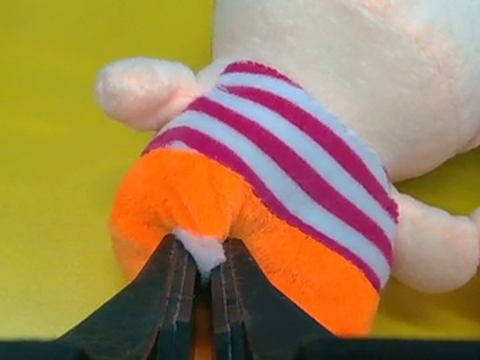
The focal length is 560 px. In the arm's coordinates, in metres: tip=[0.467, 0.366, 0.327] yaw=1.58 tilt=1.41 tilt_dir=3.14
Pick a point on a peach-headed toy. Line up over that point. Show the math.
Peach-headed toy: pixel (358, 69)
Where the gripper would land: (193, 240)
Error right in the image ≈ 0.044 m
Error up in the image ≈ 0.045 m
Image right, in the arm's axes = (cos(yaw), sin(yaw)) = (cos(1.58), sin(1.58)) = (-0.009, 1.000)
Image up, in the arm's axes = (-sin(yaw), cos(yaw)) = (-1.000, -0.009)
Move = error right × image right + error up × image up = 0.044 × (-0.009, 1.000) + 0.045 × (-1.000, -0.009) = (-0.045, 0.044) m
New position = tip + move = (0.467, 0.366) + (-0.045, 0.044) = (0.422, 0.410) m
Distance to move = √((-0.045)² + 0.044²) = 0.063 m
Lined up already (within 0.02 m)? 0.063 ≥ 0.02, so no
